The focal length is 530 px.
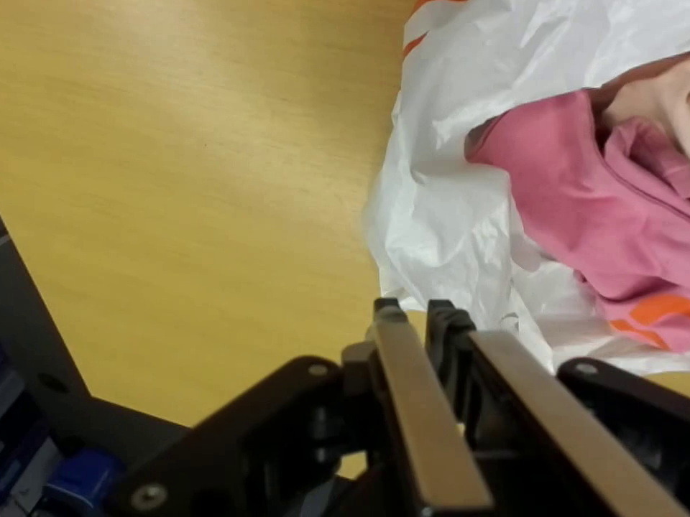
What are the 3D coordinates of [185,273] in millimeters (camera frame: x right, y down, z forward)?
(-189, 18, 616)

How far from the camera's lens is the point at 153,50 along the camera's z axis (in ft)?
1.40

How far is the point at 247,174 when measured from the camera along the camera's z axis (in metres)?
0.49

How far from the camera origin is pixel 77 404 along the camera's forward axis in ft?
10.75

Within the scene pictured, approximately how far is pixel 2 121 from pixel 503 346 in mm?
583

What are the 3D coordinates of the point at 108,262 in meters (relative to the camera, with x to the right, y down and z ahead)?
(-0.295, 0.005, 0.643)

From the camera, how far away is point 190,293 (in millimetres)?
641

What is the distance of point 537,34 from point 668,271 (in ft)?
0.48

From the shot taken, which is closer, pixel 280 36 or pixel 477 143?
pixel 477 143

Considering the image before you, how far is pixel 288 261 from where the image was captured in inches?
21.78

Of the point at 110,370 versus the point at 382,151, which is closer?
the point at 382,151

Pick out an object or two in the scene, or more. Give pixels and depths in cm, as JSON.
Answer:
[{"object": "pink cloth", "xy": [619, 209], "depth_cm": 28.9}]

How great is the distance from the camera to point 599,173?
0.27 metres

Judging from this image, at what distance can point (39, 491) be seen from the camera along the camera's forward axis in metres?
3.51

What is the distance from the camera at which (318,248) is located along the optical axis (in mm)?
526

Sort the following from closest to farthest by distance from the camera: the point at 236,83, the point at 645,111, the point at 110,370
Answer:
the point at 645,111 → the point at 236,83 → the point at 110,370

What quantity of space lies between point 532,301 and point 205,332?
0.45 m

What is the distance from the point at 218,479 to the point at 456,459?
0.120 feet
